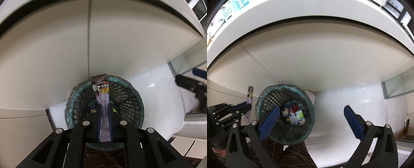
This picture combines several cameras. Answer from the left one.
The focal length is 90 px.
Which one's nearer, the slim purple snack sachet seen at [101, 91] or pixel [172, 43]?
The slim purple snack sachet seen at [101, 91], it seems.

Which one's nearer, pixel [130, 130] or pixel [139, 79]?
Pixel [130, 130], it seems.

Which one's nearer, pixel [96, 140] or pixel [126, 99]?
Pixel [96, 140], it seems.

